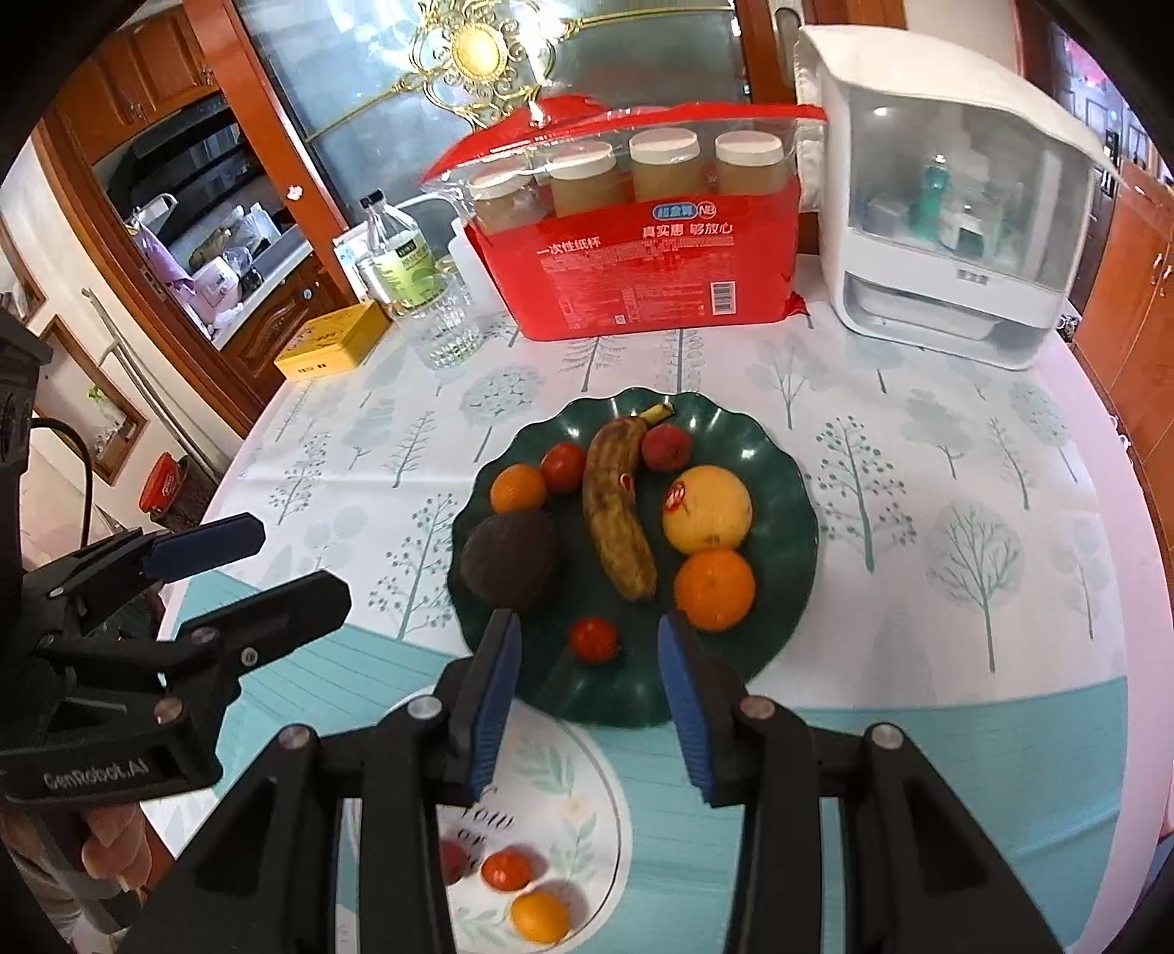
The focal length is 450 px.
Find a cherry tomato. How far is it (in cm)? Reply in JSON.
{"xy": [593, 638], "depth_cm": 24.6}
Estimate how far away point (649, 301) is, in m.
0.38
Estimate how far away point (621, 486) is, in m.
0.28
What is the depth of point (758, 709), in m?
0.08
